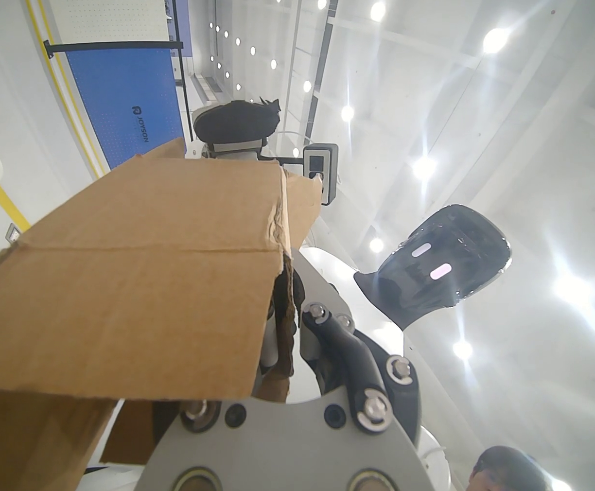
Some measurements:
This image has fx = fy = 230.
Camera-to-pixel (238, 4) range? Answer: 5.58 meters
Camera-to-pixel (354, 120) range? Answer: 4.70 meters
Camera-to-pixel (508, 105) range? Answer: 2.76 meters
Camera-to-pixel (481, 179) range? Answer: 3.17 meters
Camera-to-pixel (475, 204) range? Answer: 3.15 meters
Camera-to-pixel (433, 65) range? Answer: 3.48 meters
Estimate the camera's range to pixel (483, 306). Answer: 2.94 meters
